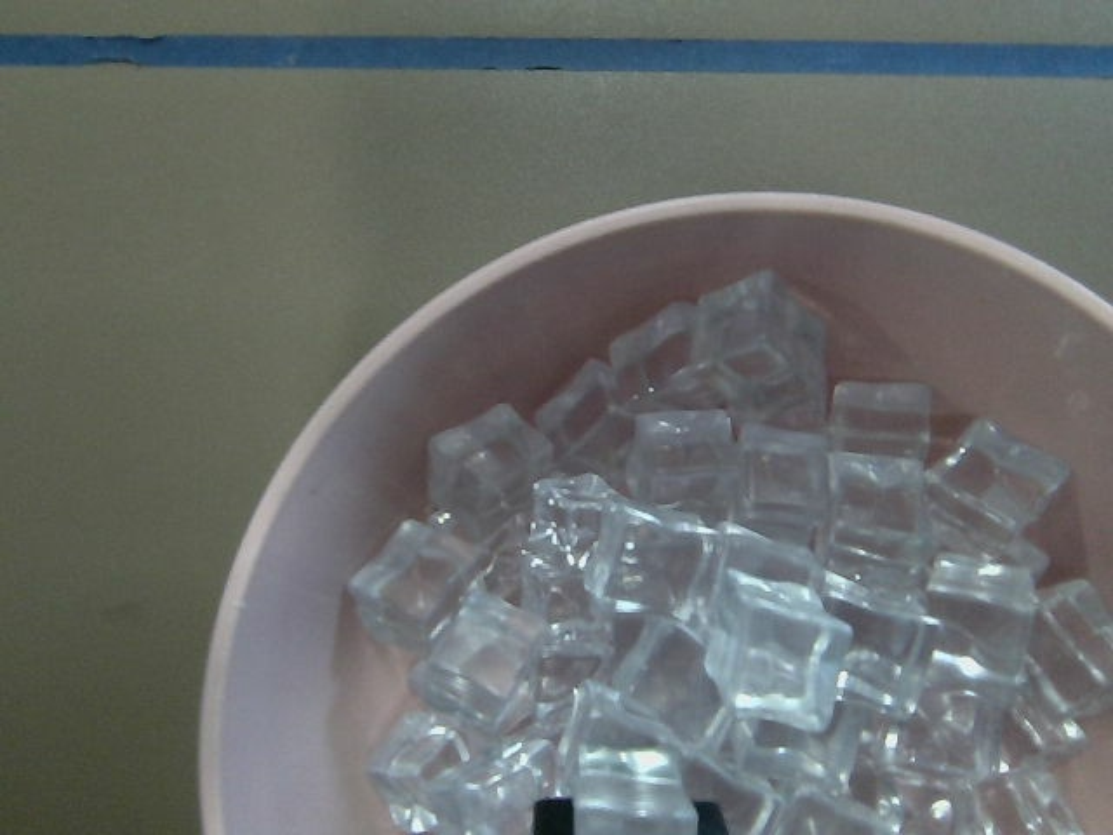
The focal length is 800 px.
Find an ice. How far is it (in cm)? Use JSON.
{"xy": [407, 590], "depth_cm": 18.7}
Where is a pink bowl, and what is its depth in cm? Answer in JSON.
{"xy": [929, 300], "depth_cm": 16.4}
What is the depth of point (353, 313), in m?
0.246
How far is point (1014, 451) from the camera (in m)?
0.185
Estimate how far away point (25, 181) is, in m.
0.249
